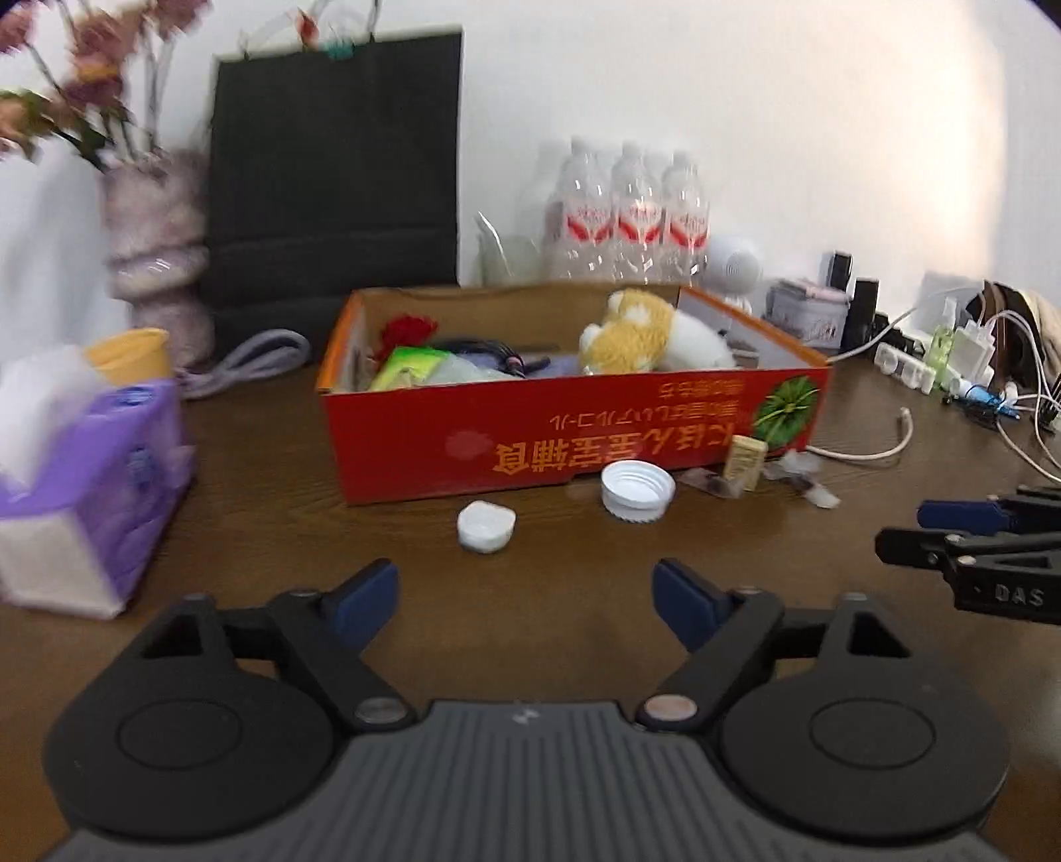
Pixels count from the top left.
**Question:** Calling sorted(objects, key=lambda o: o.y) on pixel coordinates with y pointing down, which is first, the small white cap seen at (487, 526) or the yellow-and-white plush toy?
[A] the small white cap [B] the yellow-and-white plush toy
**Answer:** B

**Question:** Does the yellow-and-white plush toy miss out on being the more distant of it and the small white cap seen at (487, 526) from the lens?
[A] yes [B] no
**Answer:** B

